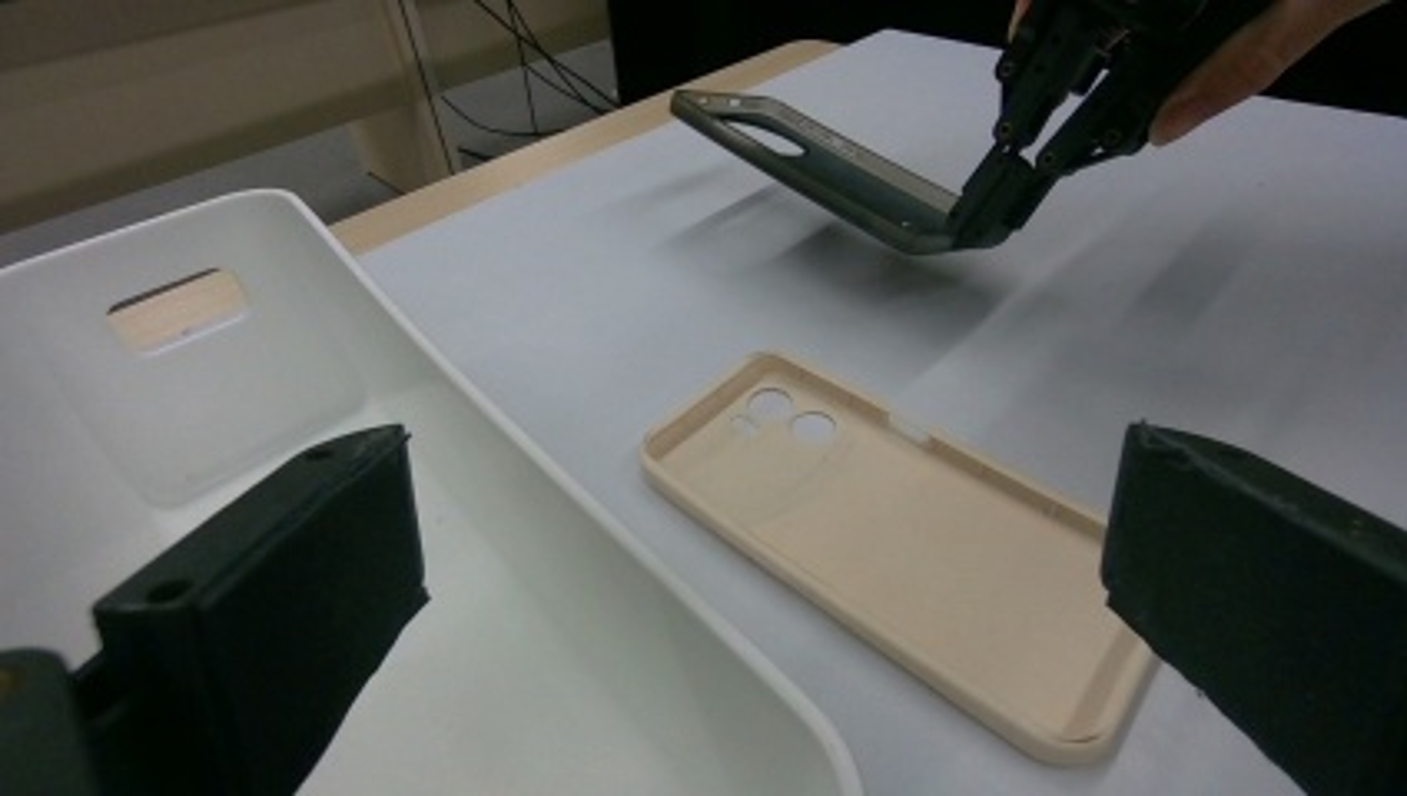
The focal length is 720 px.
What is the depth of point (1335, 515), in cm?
6.4
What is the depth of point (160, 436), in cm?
26.1
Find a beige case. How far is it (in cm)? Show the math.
Pixel: (904, 555)
Edge pixels: (708, 394), (1141, 689)
Span in pixels = √((1141 - 708)² + (689 - 394)²) = 524 px
Actual span ≈ 17.0 cm
Distance from the camera = focal length × actual span / span in pixels = 720 × 17.0 / 524 = 23.4 cm
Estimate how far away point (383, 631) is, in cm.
8.4
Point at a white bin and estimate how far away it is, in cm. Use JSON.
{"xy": [499, 449], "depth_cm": 16.5}
